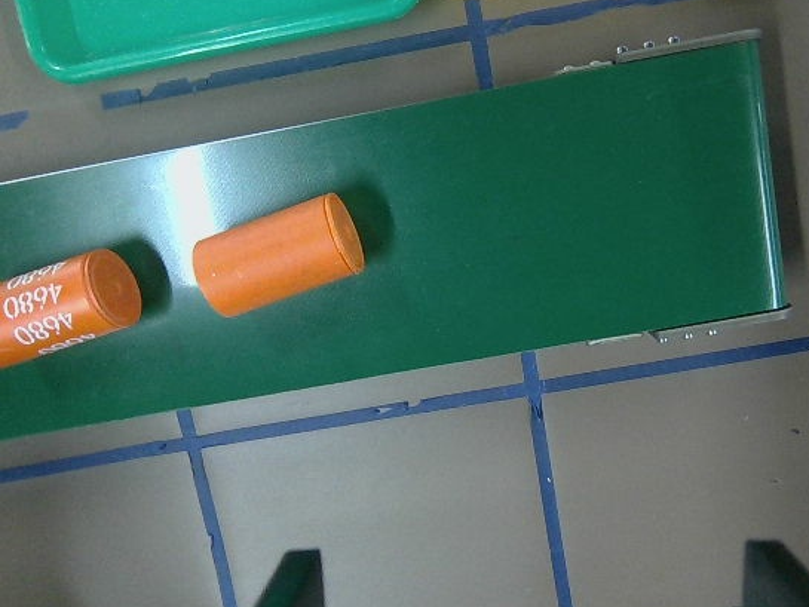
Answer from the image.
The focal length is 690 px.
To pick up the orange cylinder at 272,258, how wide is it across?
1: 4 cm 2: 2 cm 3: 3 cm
1
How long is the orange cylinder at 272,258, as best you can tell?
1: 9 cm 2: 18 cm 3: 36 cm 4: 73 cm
1
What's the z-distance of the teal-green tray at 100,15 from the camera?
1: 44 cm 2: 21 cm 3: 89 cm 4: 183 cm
1
